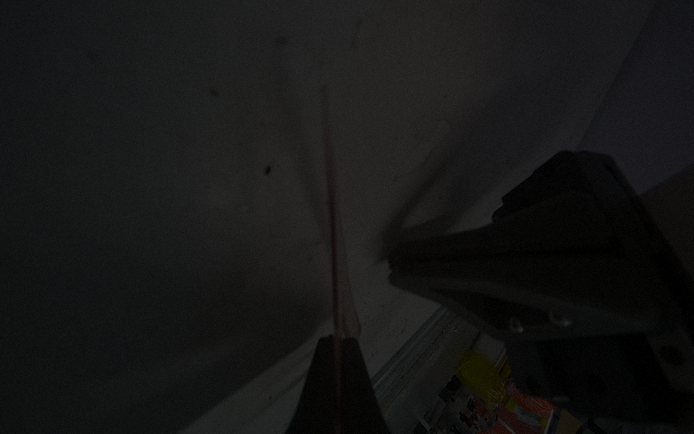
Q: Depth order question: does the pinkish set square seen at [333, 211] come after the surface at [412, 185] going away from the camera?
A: No.
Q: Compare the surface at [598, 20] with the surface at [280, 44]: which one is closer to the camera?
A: surface at [280, 44]
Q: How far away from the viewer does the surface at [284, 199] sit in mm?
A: 63
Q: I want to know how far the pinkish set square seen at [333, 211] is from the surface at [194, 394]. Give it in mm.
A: 65
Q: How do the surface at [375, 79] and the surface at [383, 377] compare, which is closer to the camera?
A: surface at [375, 79]
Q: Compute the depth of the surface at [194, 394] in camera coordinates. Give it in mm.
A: 72
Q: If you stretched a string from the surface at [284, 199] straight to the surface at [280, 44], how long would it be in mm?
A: 32
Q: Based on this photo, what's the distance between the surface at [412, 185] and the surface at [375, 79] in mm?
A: 50
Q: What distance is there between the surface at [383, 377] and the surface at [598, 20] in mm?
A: 329
